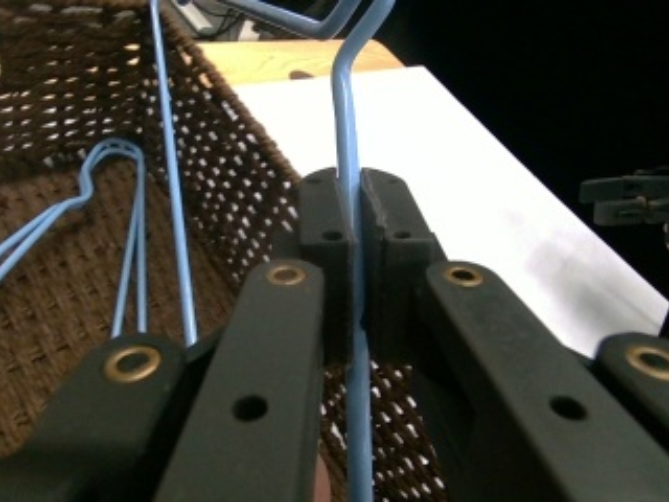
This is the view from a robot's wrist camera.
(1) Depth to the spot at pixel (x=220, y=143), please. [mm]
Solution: 276 millimeters
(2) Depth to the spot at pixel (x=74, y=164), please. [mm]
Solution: 320 millimeters
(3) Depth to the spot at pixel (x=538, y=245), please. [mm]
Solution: 569 millimeters
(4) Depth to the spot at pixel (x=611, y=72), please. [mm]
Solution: 1131 millimeters
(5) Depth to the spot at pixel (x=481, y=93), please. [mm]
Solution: 1378 millimeters
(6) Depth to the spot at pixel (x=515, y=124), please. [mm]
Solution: 1321 millimeters
